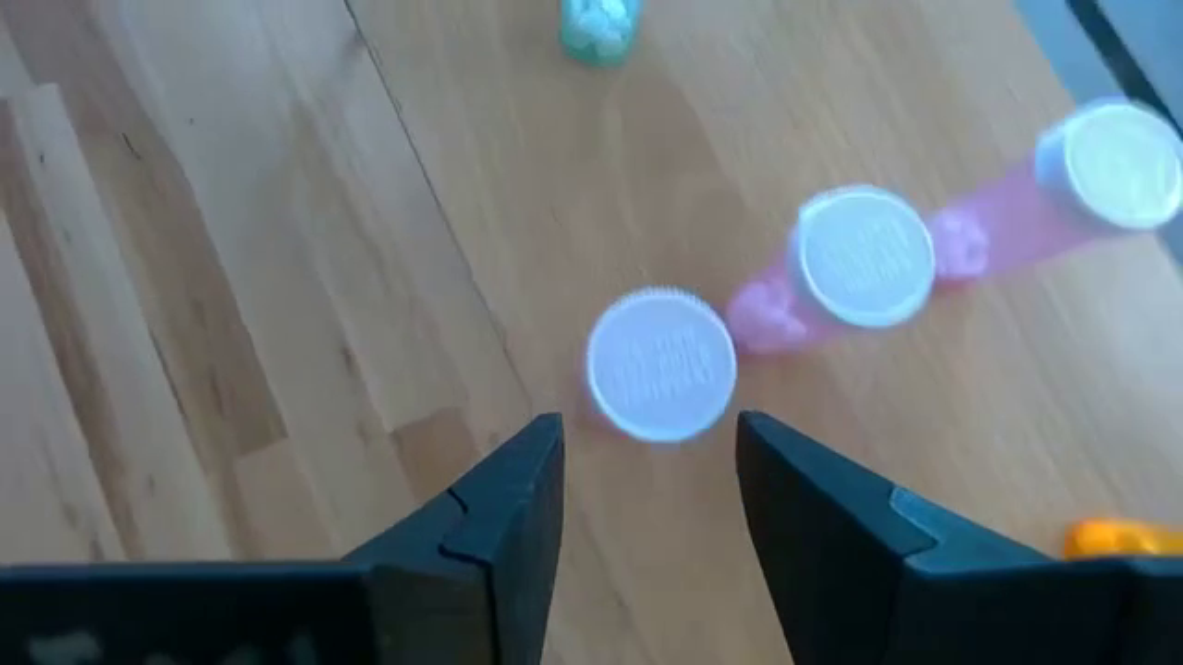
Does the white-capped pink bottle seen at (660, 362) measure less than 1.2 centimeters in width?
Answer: No
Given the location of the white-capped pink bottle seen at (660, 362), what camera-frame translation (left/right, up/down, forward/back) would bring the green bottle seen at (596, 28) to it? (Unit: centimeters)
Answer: 1.3 centimeters right, 9.3 centimeters down and 6.0 centimeters back
